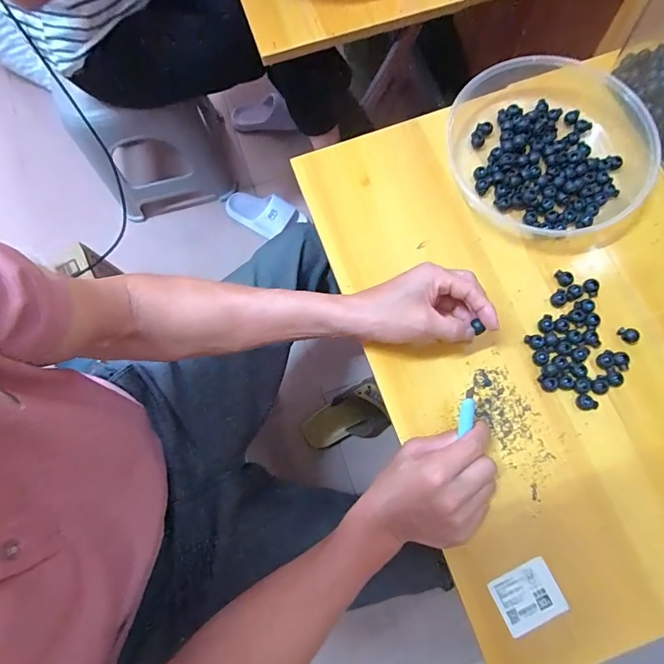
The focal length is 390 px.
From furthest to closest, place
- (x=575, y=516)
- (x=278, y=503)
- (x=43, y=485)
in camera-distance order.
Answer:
(x=278, y=503) > (x=575, y=516) > (x=43, y=485)

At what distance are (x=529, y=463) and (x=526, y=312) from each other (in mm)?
159

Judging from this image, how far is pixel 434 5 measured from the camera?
546 millimetres

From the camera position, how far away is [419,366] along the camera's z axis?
1.604 ft

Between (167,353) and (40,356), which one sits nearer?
(40,356)

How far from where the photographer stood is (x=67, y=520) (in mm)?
272

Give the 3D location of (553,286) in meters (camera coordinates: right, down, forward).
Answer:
(0.244, -0.050, 0.419)

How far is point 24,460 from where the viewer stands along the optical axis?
24.7cm

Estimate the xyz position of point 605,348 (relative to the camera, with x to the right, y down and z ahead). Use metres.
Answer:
(0.286, 0.017, 0.395)

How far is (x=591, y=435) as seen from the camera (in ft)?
1.246

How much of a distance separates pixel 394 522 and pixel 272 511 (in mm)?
263

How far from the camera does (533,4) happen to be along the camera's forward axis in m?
0.710

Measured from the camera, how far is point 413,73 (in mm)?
841

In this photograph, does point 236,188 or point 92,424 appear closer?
point 92,424

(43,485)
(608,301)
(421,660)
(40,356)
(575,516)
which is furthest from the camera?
(421,660)

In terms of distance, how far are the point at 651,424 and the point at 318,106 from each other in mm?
864

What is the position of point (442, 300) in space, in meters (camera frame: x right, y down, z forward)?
(0.113, -0.031, 0.390)

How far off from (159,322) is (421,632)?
831mm

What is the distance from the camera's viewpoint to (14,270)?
0.256 metres

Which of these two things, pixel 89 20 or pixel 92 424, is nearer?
pixel 92 424

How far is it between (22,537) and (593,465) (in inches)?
18.51

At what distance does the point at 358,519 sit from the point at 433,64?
89.8cm

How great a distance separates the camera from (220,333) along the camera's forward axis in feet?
1.245
